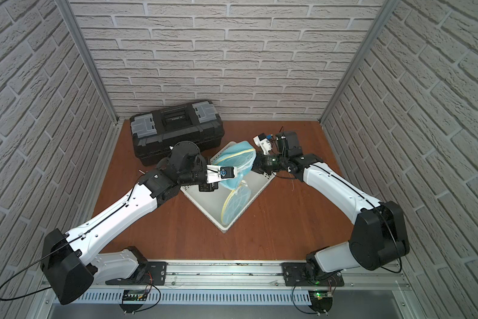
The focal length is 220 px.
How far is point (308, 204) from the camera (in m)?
0.921
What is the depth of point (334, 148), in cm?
116.7
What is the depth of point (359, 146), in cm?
97.4
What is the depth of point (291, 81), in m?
1.083
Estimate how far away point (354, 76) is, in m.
1.014
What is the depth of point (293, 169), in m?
0.625
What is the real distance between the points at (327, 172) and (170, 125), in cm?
65.0
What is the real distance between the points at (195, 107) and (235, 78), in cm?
24.5
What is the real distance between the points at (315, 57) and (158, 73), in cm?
72.9
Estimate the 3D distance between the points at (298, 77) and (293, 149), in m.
0.541
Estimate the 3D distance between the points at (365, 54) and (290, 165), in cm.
68.1
